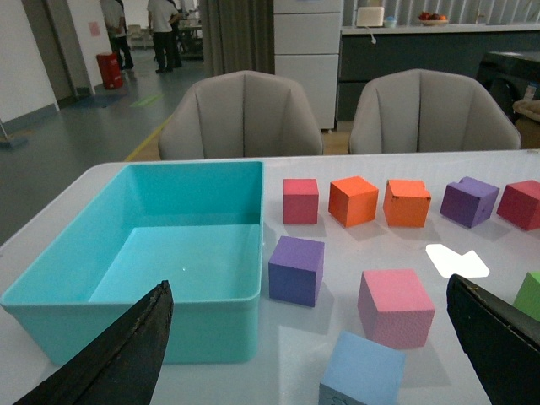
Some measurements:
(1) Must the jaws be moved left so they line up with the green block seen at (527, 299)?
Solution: No
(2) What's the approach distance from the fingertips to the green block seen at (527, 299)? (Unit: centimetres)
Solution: 20.1 cm
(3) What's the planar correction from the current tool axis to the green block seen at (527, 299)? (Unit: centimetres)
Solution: Right 28.8 cm, down 21.3 cm
